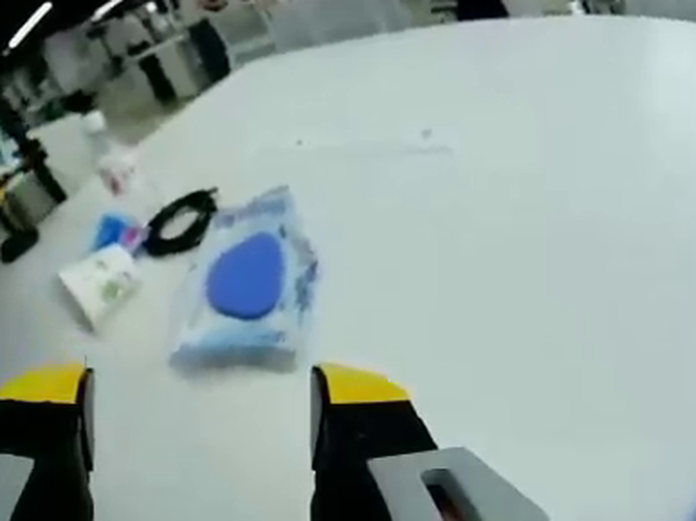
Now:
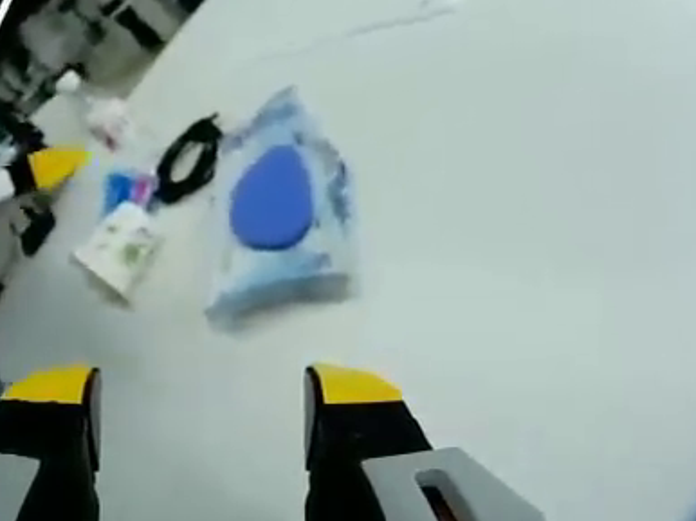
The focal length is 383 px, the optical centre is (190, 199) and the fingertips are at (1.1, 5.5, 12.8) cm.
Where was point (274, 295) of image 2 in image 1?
[230, 356]
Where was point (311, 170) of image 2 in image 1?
[286, 260]
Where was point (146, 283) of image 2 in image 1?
[118, 320]
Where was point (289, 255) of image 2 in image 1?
[251, 325]
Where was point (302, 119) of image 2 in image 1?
[289, 216]
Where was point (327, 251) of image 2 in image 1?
[284, 330]
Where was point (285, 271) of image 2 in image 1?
[245, 338]
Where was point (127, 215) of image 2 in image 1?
[115, 256]
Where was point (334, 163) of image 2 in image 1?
[308, 260]
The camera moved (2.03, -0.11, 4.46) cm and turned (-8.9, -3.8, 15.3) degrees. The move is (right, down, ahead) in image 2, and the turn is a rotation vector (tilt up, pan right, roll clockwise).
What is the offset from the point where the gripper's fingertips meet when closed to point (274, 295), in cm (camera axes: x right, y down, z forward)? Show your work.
In image 1: (230, 356)
Lens distortion: too large to triangulate
Depth by eye ≈ 25.6 cm
Right of the camera ≈ 5.8 cm
Down from the camera ≈ 6.7 cm
From the fingertips = (right, down, depth) − fingertips = (5.8, 6.7, 25.6) − (1.1, 5.5, 12.8) = (4.7, 1.2, 12.8) cm
Between the fingers? no
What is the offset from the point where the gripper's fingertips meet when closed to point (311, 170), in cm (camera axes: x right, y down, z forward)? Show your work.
In image 1: (286, 260)
Lens distortion: small
With the camera's turn undone = (286, 260) rotated by (8.9, 3.8, -15.3) degrees = (317, 170)
Shift in x = 317 − 311 = 6 px, too small to triangulate
Depth by eye ≈ 29.6 cm
Right of the camera ≈ 9.7 cm
Down from the camera ≈ -2.4 cm
From the fingertips = (right, down, depth) − fingertips = (9.7, -2.4, 29.6) − (1.1, 5.5, 12.8) = (8.6, -7.9, 16.8) cm
Between the fingers? no
